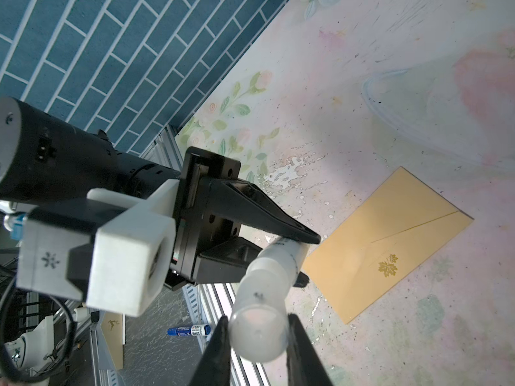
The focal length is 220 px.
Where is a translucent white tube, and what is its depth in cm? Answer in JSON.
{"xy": [257, 323], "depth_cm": 8.2}
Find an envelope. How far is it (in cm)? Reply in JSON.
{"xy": [406, 220], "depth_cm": 32.4}
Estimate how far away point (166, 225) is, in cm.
9.5
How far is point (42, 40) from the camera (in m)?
0.421
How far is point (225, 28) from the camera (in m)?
0.554
